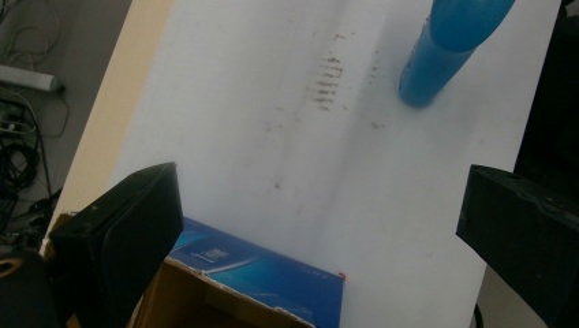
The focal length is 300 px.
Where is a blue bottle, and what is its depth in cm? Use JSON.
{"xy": [463, 21], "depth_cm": 21.0}
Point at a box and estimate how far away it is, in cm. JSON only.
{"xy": [226, 283], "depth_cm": 22.4}
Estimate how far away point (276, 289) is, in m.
0.251
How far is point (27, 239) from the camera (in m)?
1.200
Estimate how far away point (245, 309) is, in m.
0.374
